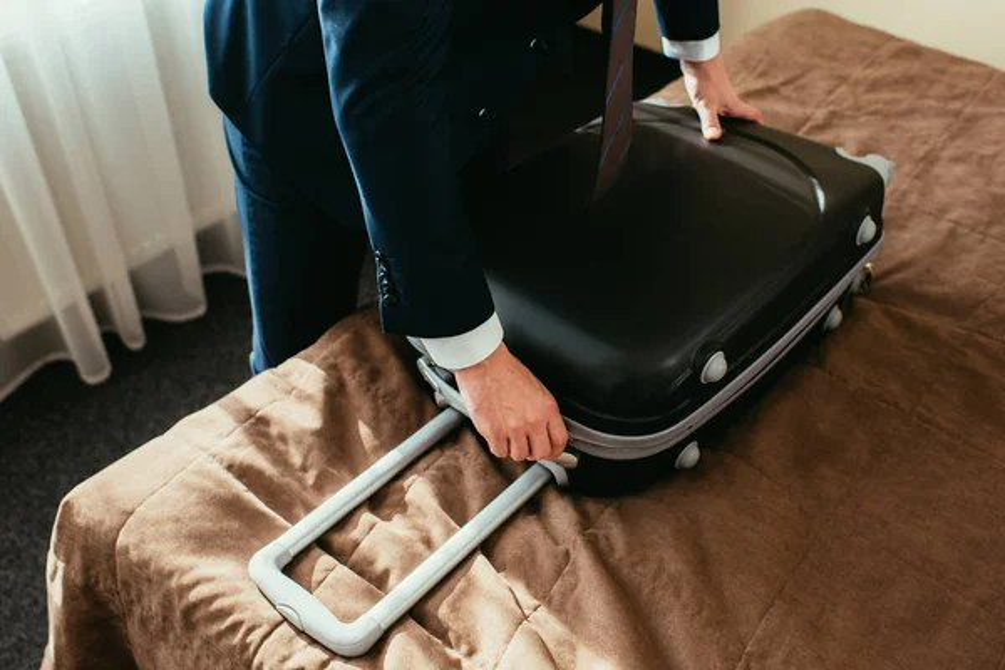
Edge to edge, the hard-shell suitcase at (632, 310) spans 0.4 meters.
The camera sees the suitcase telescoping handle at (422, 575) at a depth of 1.5 meters.
